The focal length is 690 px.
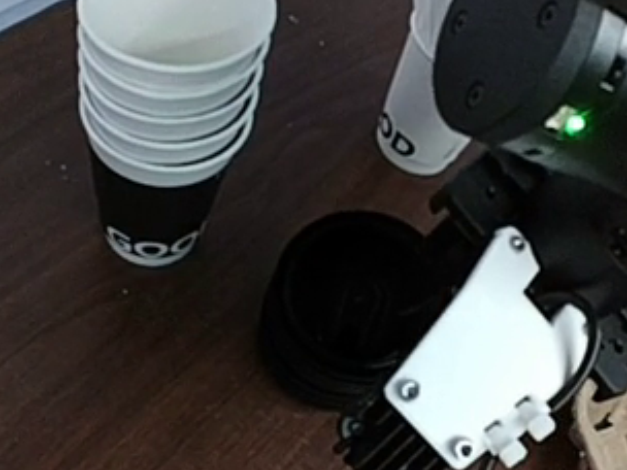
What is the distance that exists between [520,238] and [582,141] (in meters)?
0.09

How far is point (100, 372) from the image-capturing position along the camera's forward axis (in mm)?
371

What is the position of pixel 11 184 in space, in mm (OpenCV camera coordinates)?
(-196, -34, 422)

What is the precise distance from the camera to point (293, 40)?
56.6cm

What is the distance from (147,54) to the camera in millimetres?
331

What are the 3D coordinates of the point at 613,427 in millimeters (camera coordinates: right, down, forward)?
(200, 130, 424)

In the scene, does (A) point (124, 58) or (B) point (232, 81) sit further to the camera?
(B) point (232, 81)

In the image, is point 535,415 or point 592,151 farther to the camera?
point 535,415

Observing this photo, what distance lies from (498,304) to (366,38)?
42.4 centimetres

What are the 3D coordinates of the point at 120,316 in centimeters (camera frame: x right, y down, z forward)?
(-11.3, 4.6, 39.3)

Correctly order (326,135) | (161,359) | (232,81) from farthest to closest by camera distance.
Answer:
(326,135), (161,359), (232,81)

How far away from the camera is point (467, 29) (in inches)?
6.39

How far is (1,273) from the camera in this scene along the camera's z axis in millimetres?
388

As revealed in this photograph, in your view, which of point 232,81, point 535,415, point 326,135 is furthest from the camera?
point 326,135

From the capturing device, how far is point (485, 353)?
21.0 centimetres

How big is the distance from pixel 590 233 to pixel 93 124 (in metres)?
0.23

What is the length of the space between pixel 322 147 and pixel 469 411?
327mm

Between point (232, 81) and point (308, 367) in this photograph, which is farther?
point (308, 367)

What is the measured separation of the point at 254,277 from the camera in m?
0.43

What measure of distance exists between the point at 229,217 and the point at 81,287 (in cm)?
10.8

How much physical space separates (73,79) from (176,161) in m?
0.21

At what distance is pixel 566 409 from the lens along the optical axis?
1.407ft

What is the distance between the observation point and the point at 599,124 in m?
0.14
